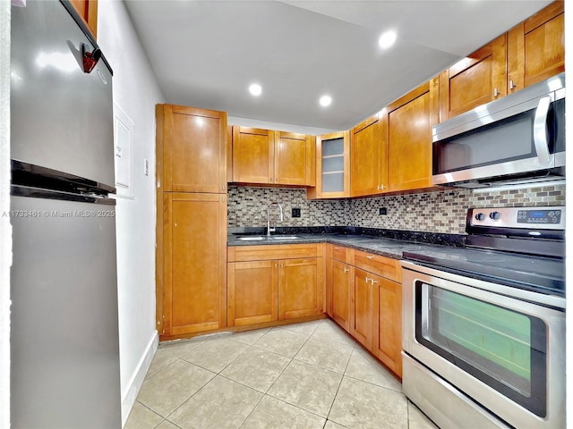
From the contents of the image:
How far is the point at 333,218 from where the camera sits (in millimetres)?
3314

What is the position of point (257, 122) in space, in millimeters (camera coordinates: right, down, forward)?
(-384, -1212, 3076)

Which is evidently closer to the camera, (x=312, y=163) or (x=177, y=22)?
(x=177, y=22)

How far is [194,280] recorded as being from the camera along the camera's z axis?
2182mm

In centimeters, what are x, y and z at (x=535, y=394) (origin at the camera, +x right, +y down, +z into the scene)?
(97, 70, 90)

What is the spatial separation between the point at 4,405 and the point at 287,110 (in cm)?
295

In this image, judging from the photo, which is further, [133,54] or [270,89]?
[270,89]

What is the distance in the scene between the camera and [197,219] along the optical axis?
2.21 metres

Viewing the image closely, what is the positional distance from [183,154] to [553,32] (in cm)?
250

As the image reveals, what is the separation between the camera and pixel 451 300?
125 centimetres

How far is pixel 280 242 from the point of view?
7.98 ft

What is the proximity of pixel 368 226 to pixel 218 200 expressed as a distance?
5.96 feet

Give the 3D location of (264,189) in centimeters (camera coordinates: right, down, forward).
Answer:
(-28, -32, 302)

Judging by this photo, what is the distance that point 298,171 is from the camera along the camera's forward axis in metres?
2.83

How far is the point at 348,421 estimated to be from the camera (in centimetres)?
131

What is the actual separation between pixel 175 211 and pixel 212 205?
0.34m

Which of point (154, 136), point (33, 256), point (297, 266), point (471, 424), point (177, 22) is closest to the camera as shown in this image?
point (33, 256)

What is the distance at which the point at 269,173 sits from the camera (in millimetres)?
2711

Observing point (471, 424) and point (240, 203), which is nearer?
point (471, 424)

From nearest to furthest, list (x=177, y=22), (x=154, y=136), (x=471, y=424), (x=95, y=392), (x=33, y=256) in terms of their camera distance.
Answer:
(x=33, y=256), (x=95, y=392), (x=471, y=424), (x=177, y=22), (x=154, y=136)

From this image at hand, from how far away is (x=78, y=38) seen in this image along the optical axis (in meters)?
0.60

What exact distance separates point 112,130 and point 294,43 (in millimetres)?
1470

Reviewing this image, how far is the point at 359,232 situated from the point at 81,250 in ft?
9.47
